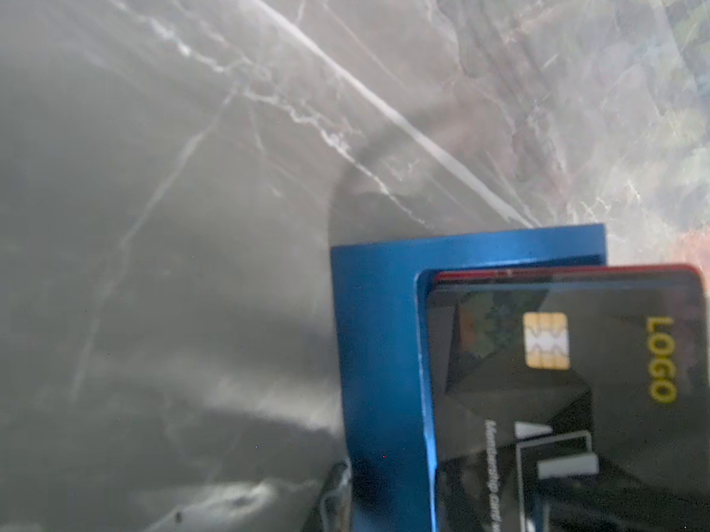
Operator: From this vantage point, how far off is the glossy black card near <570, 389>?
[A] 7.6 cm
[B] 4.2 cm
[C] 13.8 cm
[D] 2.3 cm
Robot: A
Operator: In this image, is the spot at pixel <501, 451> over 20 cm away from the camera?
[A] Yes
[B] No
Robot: B
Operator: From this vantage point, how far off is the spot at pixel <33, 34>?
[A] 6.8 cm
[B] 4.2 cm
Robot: A
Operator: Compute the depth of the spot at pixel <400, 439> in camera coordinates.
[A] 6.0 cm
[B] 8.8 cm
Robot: B
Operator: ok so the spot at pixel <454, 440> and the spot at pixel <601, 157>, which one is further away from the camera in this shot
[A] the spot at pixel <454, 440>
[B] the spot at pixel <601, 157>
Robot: B
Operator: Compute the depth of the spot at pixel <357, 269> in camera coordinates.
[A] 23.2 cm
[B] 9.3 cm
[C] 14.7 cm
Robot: B
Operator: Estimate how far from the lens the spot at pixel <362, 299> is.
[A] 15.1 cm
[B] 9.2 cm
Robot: B
